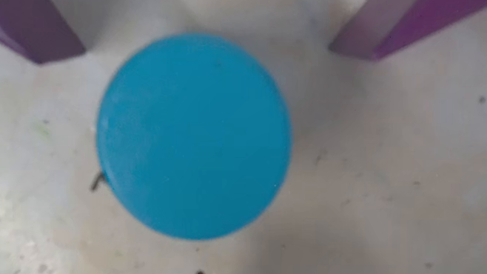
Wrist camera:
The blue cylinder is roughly 29 millimeters across.
